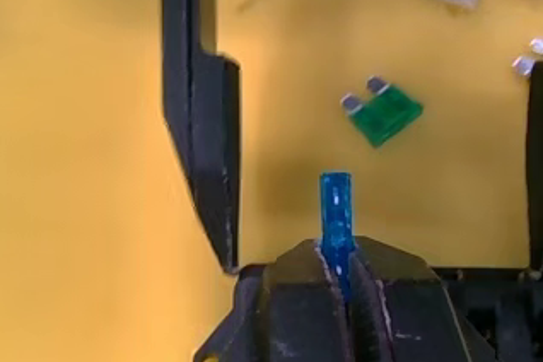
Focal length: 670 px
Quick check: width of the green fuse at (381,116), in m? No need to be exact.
I'd put it at 0.02 metres.
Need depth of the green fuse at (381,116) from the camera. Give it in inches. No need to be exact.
8 inches.
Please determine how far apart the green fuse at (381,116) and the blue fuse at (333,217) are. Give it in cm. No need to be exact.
My estimate is 10 centimetres.
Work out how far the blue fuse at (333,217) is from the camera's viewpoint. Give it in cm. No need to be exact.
I'd estimate 10 centimetres.
